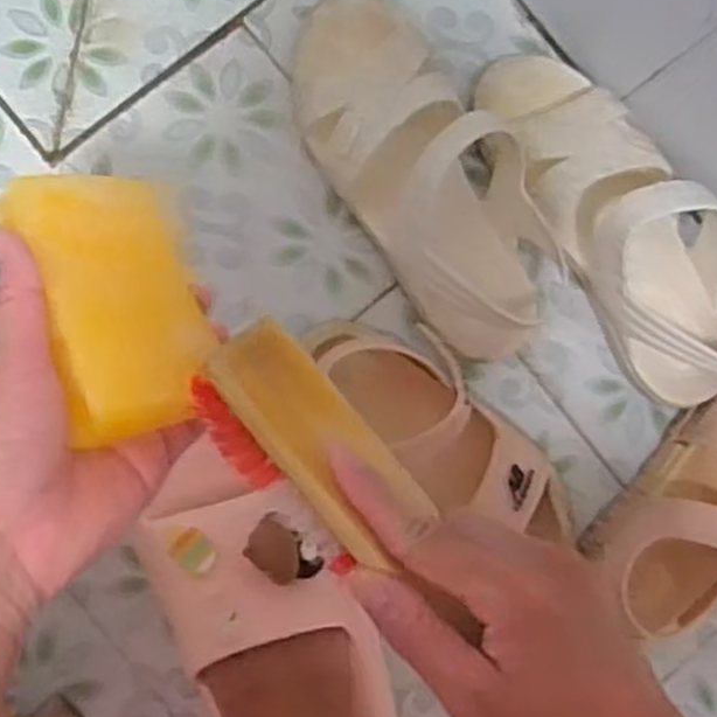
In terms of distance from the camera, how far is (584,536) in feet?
1.973

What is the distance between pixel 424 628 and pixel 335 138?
1.062ft

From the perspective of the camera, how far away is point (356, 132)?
1.800ft

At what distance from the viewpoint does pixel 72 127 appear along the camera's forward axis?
1.872 ft

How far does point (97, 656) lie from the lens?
56.8cm

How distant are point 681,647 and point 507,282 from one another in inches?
10.49

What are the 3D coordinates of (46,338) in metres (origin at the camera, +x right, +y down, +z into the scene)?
(-0.111, -0.007, 0.332)

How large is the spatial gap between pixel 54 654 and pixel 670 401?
1.337 feet

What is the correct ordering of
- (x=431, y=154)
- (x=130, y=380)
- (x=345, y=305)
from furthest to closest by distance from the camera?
(x=345, y=305) > (x=431, y=154) > (x=130, y=380)

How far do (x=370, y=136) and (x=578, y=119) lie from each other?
0.131 meters

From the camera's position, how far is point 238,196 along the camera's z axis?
0.582m

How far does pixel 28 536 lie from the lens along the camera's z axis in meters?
0.310

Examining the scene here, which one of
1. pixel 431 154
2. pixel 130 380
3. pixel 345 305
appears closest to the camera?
pixel 130 380

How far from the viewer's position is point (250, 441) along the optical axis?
0.345 metres

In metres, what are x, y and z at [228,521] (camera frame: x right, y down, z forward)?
(-0.069, 0.086, 0.502)

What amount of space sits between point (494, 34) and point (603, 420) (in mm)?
265

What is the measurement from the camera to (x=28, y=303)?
33.3cm

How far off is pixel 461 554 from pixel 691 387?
321mm

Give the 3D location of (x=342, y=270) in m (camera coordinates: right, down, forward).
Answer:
(-0.010, -0.056, 0.588)

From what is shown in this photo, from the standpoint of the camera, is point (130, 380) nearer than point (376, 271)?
Yes

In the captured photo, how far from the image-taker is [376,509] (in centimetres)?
33.7

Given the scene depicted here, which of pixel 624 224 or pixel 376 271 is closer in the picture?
pixel 624 224

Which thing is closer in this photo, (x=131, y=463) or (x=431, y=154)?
(x=131, y=463)
